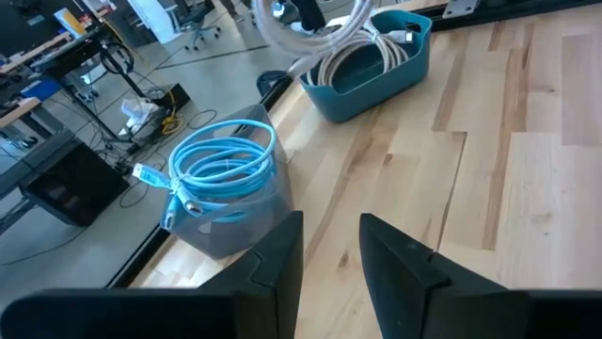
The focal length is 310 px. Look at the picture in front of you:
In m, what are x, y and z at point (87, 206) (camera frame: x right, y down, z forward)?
(-1.657, 0.263, 2.307)

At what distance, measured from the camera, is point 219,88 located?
3.267 metres

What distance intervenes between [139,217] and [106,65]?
162.4 cm

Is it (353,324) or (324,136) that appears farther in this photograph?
(324,136)

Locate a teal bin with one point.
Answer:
(377,65)

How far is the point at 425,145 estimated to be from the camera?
37.7 centimetres

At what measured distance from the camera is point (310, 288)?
304 millimetres

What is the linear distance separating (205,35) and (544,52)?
17.217ft

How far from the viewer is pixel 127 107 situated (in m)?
3.028

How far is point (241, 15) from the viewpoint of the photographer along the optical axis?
4325mm

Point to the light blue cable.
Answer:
[221,169]

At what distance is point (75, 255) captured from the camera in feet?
6.904

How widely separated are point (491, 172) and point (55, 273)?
2.655m

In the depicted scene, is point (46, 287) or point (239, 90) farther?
point (239, 90)

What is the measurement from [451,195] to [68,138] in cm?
277.6

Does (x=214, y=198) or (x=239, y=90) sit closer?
(x=214, y=198)

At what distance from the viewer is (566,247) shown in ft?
0.790

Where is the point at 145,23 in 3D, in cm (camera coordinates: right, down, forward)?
(-232.0, -218.4, 442.1)

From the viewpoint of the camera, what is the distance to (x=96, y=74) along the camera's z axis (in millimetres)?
3651
